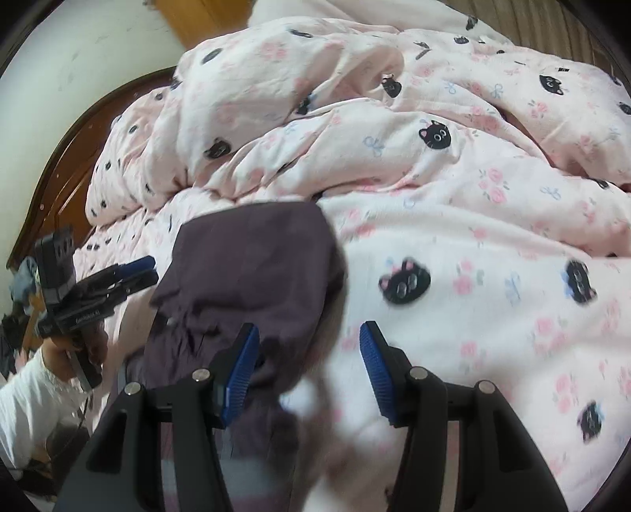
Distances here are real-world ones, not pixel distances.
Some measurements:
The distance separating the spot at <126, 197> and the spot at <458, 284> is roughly 78 centimetres.
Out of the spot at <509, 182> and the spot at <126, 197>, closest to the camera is the spot at <509, 182>.
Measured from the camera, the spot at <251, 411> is 14 centimetres away.
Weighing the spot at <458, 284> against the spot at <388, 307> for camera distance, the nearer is the spot at <458, 284>.
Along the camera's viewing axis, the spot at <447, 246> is 14 centimetres out.
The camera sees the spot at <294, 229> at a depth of 16 centimetres.
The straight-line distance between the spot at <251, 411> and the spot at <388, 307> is 12 centimetres.
